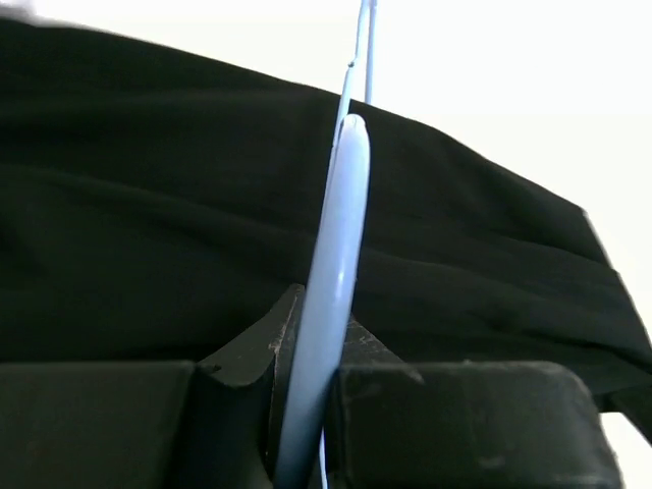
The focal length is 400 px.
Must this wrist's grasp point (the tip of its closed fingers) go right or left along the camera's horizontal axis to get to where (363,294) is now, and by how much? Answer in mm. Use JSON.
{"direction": "right", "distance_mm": 23}

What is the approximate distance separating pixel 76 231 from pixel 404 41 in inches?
8.62

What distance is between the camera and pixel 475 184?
242mm

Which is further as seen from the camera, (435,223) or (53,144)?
(435,223)

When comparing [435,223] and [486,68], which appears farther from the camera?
[486,68]

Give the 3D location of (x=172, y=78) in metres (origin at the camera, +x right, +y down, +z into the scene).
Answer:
(-0.078, -0.085, 0.197)

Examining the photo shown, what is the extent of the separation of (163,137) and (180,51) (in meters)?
0.047

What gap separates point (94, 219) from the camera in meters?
0.170

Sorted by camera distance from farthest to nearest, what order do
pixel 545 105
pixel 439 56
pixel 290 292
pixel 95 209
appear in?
pixel 545 105 → pixel 439 56 → pixel 95 209 → pixel 290 292

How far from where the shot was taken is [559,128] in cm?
30.8

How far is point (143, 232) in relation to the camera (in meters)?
0.175

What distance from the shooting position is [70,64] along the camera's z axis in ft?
0.599

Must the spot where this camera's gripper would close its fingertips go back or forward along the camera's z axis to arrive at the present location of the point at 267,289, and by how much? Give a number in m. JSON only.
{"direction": "forward", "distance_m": 0.035}

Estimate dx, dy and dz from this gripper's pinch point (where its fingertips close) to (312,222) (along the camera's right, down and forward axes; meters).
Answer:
(-0.003, -0.030, 0.051)

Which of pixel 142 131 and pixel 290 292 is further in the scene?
pixel 142 131

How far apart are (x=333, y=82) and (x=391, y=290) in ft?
0.417

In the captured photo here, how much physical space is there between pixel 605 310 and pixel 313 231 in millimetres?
183

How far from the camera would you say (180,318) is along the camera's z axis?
0.559 ft

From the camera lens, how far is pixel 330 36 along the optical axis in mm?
234

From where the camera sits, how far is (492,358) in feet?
0.693

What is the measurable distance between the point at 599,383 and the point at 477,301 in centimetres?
8.9

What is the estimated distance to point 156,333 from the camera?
16.7 centimetres

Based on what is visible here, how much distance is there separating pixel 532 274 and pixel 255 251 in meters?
0.163

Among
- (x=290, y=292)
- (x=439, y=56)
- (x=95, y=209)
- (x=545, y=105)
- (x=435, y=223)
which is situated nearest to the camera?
(x=290, y=292)

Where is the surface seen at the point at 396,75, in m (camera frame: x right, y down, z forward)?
(0.043, -0.111, 0.252)

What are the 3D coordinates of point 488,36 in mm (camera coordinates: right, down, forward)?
(114, -153, 282)

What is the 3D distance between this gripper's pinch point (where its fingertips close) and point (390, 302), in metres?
0.064
